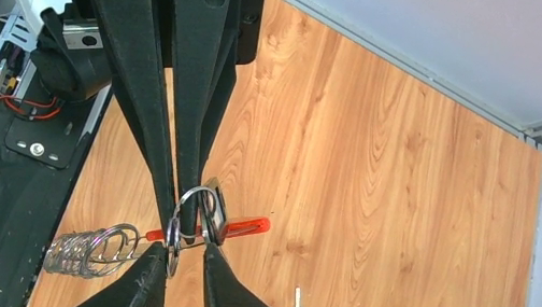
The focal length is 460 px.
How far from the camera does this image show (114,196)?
0.496 m

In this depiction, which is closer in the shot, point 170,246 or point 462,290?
point 170,246

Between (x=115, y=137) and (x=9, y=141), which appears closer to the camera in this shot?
(x=9, y=141)

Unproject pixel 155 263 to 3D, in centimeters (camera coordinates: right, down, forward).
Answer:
(-3.0, 2.8, 11.4)

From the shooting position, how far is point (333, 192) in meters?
0.642

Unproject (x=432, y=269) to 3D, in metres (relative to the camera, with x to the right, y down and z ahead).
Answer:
(0.231, 0.169, 0.697)

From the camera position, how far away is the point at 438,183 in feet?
2.425

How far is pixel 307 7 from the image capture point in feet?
2.397

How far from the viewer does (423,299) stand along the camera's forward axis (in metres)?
0.678

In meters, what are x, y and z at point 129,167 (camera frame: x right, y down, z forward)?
(-0.162, 0.016, 0.512)

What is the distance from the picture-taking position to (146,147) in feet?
0.471

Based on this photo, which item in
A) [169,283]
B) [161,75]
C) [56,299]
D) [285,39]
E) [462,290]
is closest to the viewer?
[161,75]

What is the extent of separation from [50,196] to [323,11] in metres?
0.499

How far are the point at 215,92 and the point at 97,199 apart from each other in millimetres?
356

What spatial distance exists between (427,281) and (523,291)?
200mm

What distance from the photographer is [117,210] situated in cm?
49.5

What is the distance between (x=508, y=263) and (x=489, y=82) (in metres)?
0.294

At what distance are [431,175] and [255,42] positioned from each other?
60.1 cm

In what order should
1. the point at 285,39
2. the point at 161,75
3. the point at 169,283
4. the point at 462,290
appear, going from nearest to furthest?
1. the point at 161,75
2. the point at 169,283
3. the point at 285,39
4. the point at 462,290

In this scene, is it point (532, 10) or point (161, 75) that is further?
point (532, 10)

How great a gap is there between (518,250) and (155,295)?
81.9cm

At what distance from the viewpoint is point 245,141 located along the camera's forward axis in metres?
0.593

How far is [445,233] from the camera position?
72.5 centimetres
